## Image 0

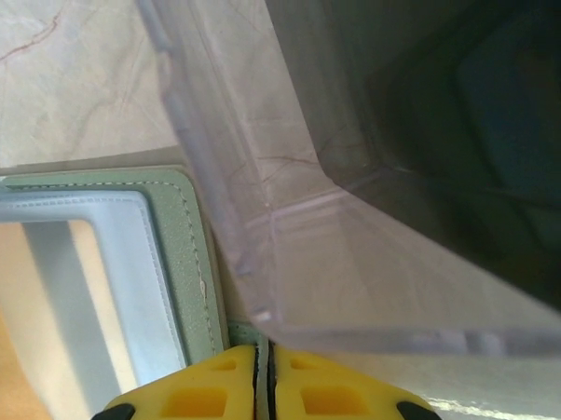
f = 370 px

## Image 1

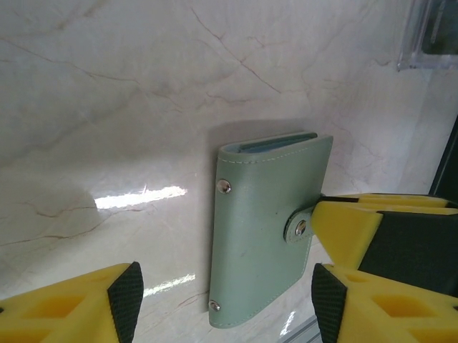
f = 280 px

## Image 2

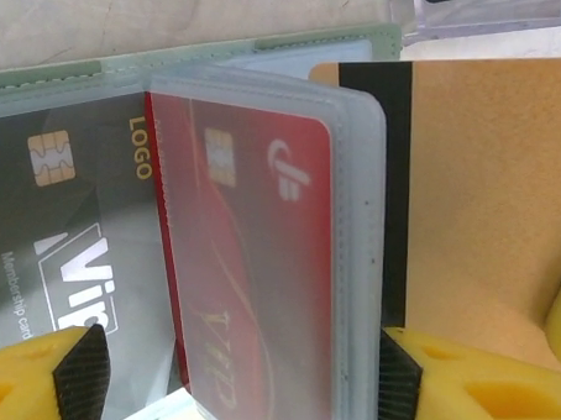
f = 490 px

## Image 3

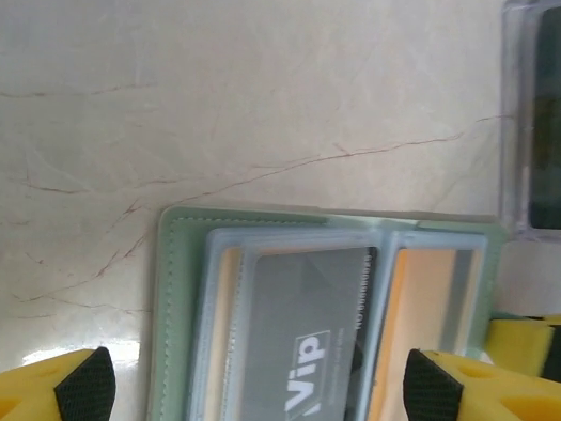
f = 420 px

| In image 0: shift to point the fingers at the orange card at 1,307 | Left: 7.6cm / up: 0.4cm. |
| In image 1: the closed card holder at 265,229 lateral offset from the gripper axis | Right: 2.0cm. |
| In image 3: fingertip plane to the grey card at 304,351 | 3.9cm. |
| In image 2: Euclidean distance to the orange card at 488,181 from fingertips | 5.5cm. |
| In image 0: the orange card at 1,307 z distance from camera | 10.5cm. |
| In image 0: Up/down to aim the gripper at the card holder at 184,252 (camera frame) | Up. |
